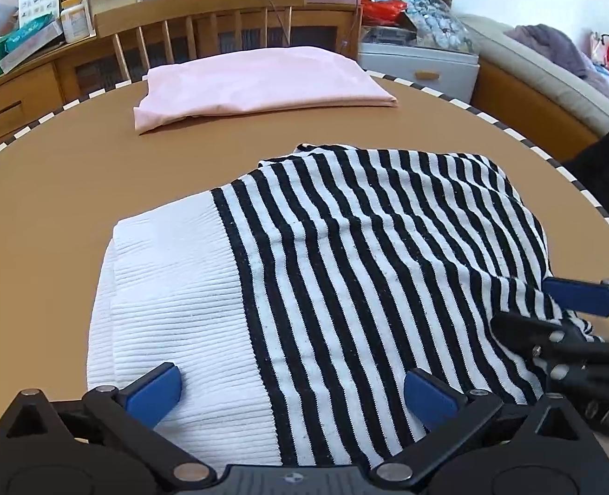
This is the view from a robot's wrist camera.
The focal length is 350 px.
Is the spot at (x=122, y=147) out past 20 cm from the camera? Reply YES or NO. YES
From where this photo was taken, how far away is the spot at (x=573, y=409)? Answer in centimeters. Its depth is about 7 cm.
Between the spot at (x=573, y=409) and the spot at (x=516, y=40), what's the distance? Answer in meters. Around 1.68 m.
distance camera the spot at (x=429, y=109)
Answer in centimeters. 40 cm, roughly.
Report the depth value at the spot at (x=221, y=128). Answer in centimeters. Maybe 33 cm.
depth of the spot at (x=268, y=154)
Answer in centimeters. Depth: 29 cm.
